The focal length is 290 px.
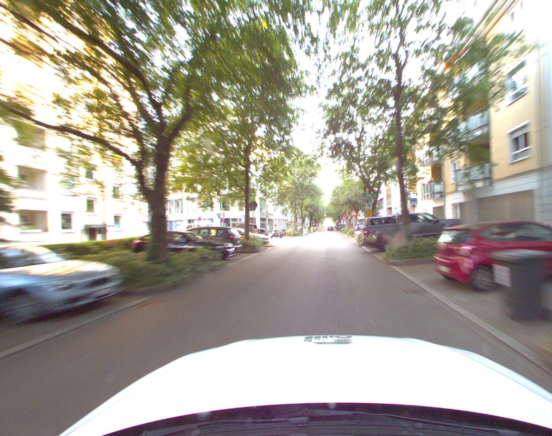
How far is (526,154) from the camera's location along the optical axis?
11.8 meters

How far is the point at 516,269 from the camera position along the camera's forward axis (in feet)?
12.7

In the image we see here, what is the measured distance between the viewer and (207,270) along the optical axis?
10.9 metres

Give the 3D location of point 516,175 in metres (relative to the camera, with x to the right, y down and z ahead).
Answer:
(11.26, -2.02, 12.18)

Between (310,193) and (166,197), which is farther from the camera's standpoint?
(310,193)

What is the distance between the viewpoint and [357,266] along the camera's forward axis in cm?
1043

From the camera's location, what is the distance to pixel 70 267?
22.1 feet

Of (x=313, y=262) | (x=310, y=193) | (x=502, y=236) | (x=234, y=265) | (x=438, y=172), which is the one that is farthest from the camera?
(x=310, y=193)

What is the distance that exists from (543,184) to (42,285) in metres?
15.9

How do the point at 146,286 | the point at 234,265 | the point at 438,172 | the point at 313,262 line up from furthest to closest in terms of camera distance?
1. the point at 438,172
2. the point at 234,265
3. the point at 313,262
4. the point at 146,286

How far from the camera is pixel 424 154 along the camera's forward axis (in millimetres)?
12790

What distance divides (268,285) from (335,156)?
6499 mm

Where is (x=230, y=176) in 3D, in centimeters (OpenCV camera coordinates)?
(-278, -266, 2017)

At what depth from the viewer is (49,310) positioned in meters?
6.08

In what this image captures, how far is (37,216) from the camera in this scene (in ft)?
78.1

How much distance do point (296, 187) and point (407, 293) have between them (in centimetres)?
3784

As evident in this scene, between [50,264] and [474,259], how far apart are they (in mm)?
8817

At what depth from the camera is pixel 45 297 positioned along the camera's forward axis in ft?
19.9

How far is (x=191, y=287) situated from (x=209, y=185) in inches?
521

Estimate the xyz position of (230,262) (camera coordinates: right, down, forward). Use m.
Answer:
(-1.99, 2.03, 14.21)

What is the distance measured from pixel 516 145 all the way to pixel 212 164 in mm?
17002

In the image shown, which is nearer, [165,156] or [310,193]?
[165,156]

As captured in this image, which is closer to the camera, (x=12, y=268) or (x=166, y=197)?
(x=12, y=268)
